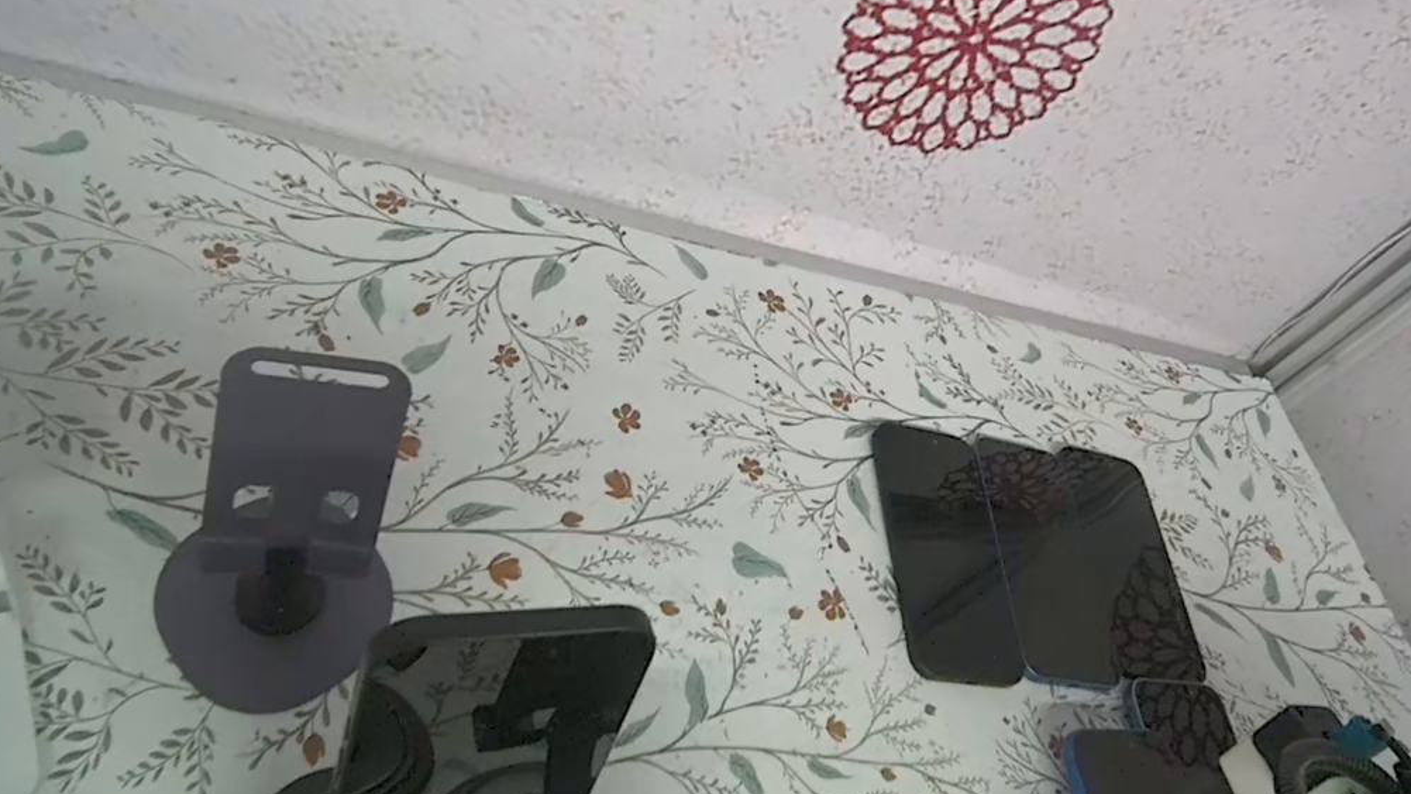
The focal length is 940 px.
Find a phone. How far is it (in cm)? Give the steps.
Position in the image: (932, 471)
Edge pixels: (918, 428), (970, 683)
Size in the image = sqrt((970 - 918)^2 + (683 - 428)^2) = 260 px
Physical size: about 14.2 cm
Depth = focal length * physical size / size in the image = 940 * 14.2 / 260 = 51.3 cm
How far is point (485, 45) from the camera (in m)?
0.532
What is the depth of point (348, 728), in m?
0.215
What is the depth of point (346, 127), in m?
0.553
